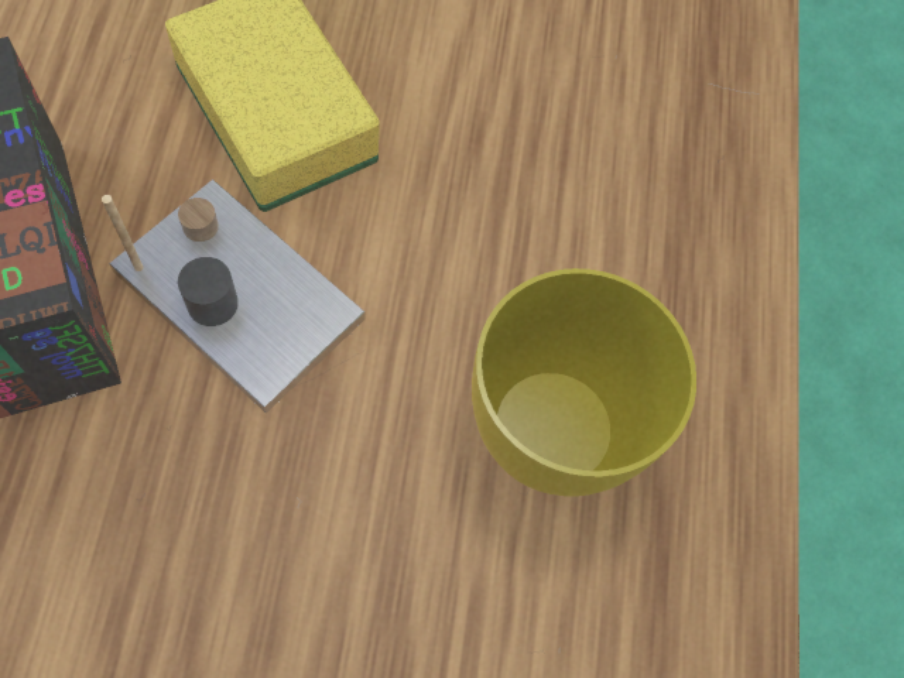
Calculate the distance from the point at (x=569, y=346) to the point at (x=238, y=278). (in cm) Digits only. 16.3
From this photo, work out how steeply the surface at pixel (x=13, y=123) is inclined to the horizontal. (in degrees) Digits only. 0
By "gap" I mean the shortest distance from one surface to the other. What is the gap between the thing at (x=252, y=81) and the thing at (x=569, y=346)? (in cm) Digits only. 12.7
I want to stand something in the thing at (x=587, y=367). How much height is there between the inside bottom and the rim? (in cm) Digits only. 7.6
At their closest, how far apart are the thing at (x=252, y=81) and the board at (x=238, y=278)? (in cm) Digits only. 0.7
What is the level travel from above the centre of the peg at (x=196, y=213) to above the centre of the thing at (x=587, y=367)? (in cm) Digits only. 19.9
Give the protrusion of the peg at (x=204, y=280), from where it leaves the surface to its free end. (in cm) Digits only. 2.5
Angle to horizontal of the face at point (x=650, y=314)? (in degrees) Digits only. 89
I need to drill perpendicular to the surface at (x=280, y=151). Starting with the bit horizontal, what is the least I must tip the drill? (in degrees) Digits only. 89
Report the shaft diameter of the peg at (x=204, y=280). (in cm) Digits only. 2.4
